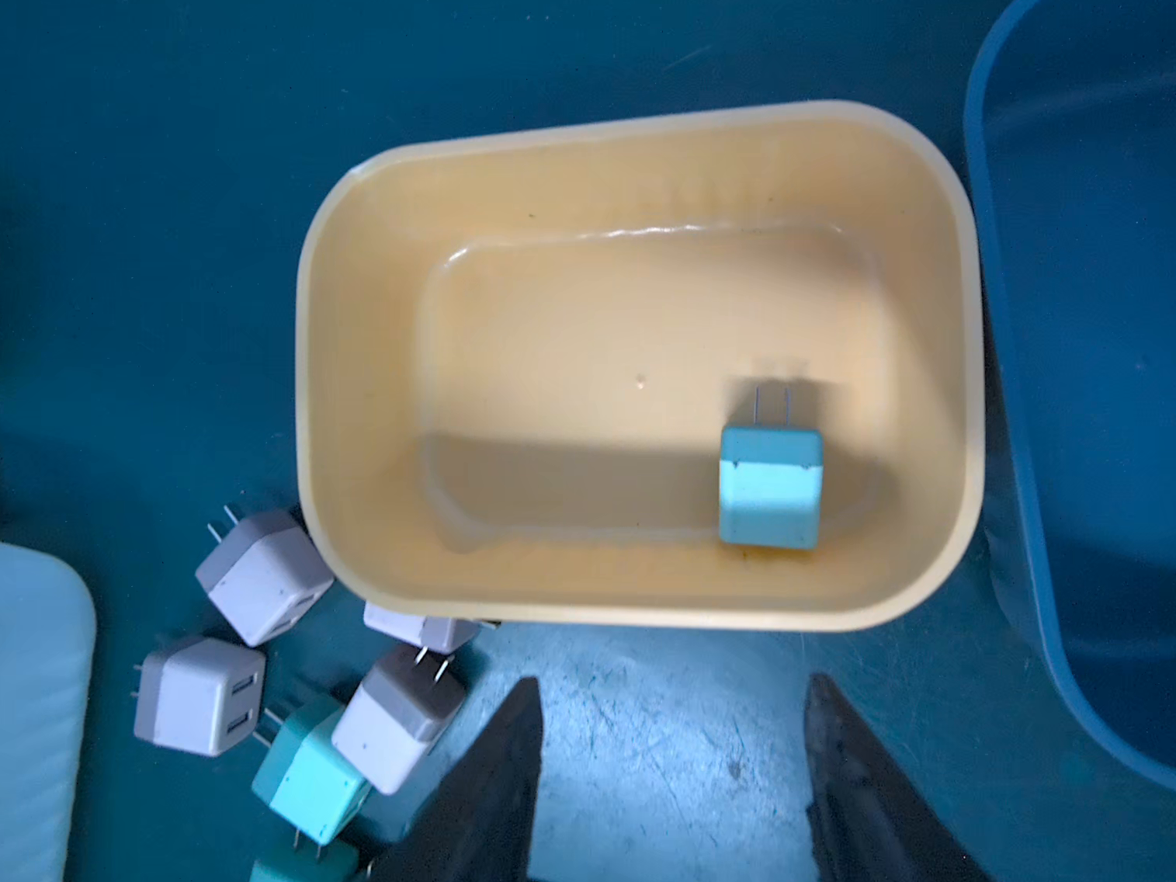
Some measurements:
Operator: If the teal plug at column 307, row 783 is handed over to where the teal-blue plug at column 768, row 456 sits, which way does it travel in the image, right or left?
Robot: Right.
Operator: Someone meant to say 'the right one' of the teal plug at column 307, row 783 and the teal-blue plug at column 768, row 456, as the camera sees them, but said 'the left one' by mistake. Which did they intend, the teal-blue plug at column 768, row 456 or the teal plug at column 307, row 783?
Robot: The teal-blue plug.
